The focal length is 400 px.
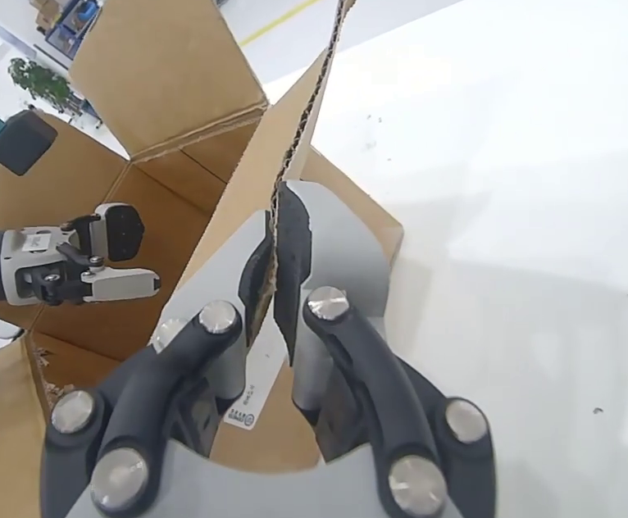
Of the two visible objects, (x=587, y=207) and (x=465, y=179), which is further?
(x=465, y=179)

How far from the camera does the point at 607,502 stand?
17.0cm

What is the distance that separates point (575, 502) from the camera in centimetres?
17.8

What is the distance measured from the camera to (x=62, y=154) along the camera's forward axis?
0.37 metres

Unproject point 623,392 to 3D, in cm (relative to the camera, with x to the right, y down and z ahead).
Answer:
(13.8, 6.0, 18.4)

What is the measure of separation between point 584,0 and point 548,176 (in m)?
0.16

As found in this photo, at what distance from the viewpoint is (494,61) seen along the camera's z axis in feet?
1.07

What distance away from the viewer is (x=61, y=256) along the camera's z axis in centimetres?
28.3

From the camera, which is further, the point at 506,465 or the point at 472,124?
the point at 472,124

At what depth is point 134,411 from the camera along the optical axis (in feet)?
0.21

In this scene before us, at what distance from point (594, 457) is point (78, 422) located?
0.21 meters

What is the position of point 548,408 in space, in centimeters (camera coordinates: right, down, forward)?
(11.3, 7.3, 20.1)

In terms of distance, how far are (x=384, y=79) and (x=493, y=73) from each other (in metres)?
0.13

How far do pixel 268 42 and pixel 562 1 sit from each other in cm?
275.6

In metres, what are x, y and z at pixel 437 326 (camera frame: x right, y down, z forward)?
(0.078, 0.045, 0.262)

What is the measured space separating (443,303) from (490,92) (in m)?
0.18

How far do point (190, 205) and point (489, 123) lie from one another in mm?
322

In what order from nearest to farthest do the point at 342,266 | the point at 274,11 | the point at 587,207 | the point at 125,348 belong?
1. the point at 342,266
2. the point at 587,207
3. the point at 125,348
4. the point at 274,11

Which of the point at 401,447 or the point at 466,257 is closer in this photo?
the point at 401,447

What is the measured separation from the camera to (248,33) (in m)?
3.09

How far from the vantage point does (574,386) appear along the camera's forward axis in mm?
198

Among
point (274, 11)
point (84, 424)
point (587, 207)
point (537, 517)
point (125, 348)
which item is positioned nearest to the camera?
point (84, 424)

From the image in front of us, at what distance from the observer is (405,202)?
32.8 centimetres
